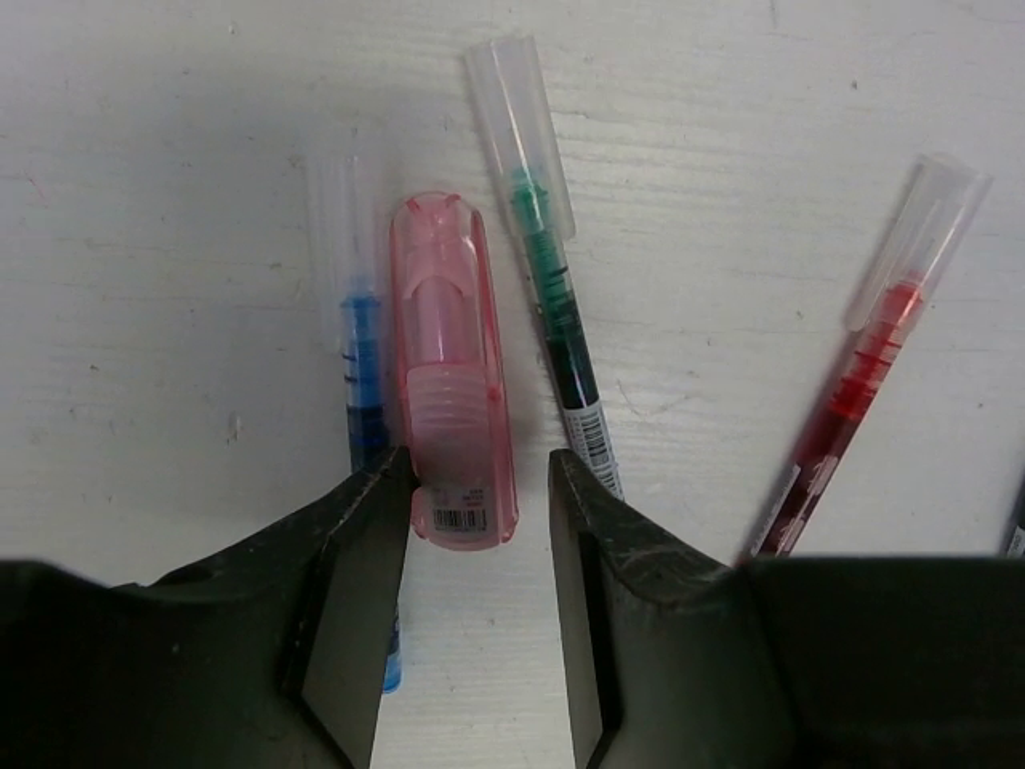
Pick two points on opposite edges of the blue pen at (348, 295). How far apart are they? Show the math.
True span ≈ 1.6 cm
Endpoints: (319, 296), (386, 295)
Span in the image = √((386 - 319)² + (296 - 295)²) = 67 px
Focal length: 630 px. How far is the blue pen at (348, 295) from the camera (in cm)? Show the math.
Distance from the camera = focal length · true span / span in the image = 630 · 1.6 / 67 = 15.0 cm
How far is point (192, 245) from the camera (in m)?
0.138
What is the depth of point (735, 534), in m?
0.182
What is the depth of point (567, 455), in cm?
13.4
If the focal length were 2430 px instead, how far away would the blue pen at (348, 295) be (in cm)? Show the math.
Distance from the camera = focal length · true span / span in the image = 2430 · 1.6 / 67 = 58.0 cm
